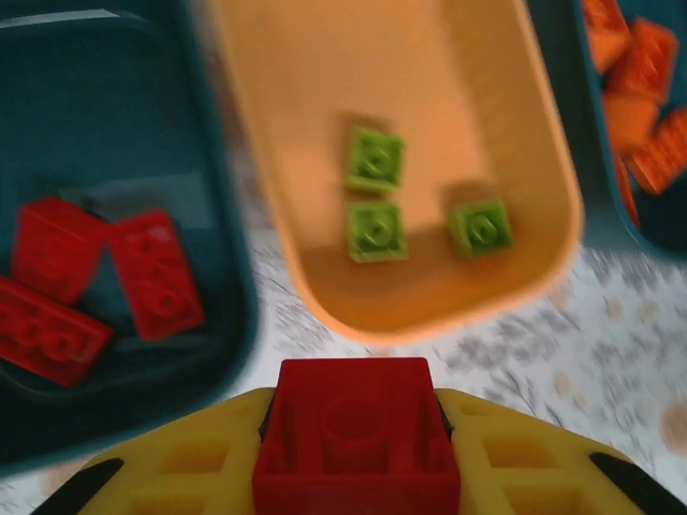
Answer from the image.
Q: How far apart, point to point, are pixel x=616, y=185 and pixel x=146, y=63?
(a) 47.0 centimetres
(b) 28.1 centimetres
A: (b)
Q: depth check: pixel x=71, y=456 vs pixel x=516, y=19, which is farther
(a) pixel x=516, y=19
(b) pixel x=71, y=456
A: (a)
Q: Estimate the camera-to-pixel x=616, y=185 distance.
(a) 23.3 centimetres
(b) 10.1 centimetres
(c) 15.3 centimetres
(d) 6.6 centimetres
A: (a)
